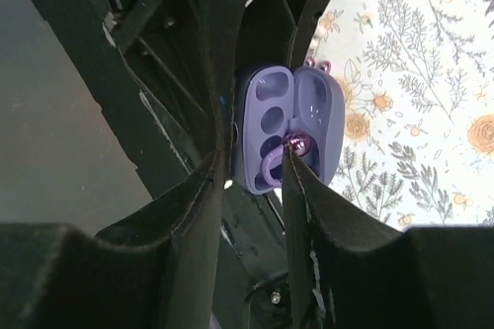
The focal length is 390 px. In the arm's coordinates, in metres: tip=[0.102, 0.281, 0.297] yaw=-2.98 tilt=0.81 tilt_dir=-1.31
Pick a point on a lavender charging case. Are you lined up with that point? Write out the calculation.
Lavender charging case: pixel (281, 102)
Spot straight below the gripper: (260, 147)
Gap right in the image ≈ 0.009 m
Gap up in the image ≈ 0.021 m
Image right, in the arm's axes = (cos(yaw), sin(yaw)) = (cos(-2.98), sin(-2.98)) = (-0.987, -0.161)
Image up, in the arm's axes = (-sin(yaw), cos(yaw)) = (0.161, -0.987)
Move = gap right · image right + gap up · image up = 0.009 · (-0.987, -0.161) + 0.021 · (0.161, -0.987) = (-0.006, -0.022) m
Goal = tip + move = (0.102, 0.281) + (-0.006, -0.022) = (0.096, 0.259) m
Distance to move = √((-0.006)² + (-0.022)²) = 0.023 m
Lined up (within 0.02 m)? 0.023 ≥ 0.02, so no
